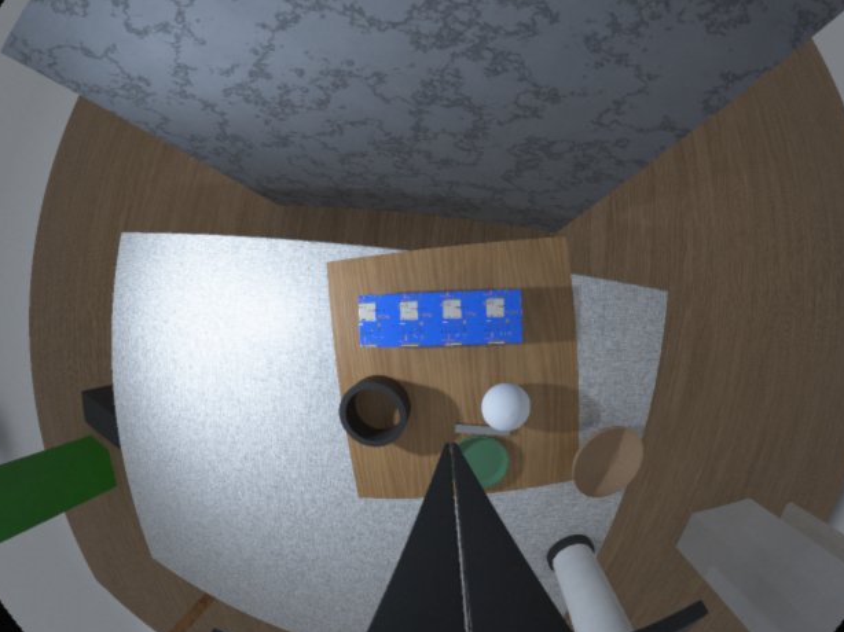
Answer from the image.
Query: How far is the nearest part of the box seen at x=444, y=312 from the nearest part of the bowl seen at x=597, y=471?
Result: 18.8 centimetres.
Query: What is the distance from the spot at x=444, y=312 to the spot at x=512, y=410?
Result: 15.1 centimetres.
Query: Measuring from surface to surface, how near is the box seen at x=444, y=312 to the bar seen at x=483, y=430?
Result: 12.2 centimetres.
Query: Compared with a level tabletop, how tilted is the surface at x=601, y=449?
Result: 0°.
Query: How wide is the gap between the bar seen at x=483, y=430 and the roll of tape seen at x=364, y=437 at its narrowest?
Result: 6.9 centimetres.
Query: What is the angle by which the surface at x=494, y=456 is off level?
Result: 1°.
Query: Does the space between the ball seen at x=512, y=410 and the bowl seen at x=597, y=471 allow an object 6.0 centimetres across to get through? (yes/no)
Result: Yes.
